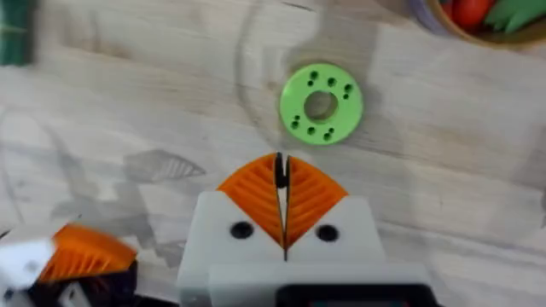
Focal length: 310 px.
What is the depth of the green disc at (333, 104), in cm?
33.2
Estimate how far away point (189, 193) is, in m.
0.41
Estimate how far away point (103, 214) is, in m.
0.44
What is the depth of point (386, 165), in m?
0.38
